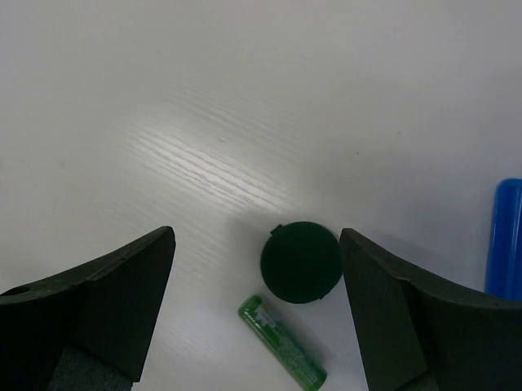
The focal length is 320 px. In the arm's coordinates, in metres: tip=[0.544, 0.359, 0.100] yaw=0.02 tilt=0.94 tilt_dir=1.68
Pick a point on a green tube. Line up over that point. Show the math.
Green tube: pixel (308, 374)
Spot straight below the gripper: (272, 228)
Error right in the picture ≈ 0.024 m
Error up in the picture ≈ -0.090 m
Picture right, in the arm's axes = (cos(yaw), sin(yaw)) = (cos(0.02), sin(0.02)) = (1.000, 0.020)
Picture up, in the arm's axes = (-sin(yaw), cos(yaw)) = (-0.020, 1.000)
Move = error right × picture right + error up × picture up = 0.024 × (1.000, 0.020) + (-0.090) × (-0.020, 1.000) = (0.026, -0.090) m
Target = tip + move = (0.544, 0.359) + (0.026, -0.090) = (0.570, 0.269) m
Distance to move = √(0.026² + (-0.090)²) = 0.094 m
Lined up already (within 0.02 m)? 0.094 ≥ 0.02, so no
